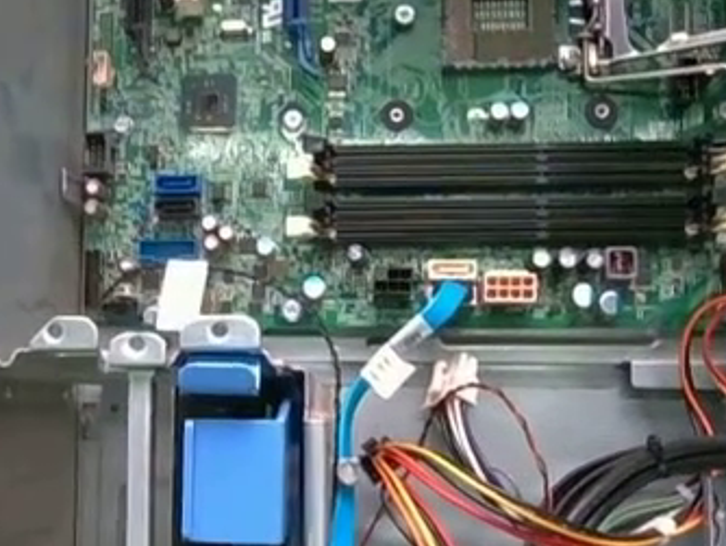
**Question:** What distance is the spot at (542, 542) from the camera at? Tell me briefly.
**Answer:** I'd estimate 25.7 centimetres.

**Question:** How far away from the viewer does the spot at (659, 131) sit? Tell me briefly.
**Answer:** Estimated at 34.2 centimetres.

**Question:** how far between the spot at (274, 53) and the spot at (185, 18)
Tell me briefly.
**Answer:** That's roughly 3.9 centimetres.

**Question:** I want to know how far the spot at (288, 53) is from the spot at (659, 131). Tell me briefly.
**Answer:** I get 14.5 centimetres.

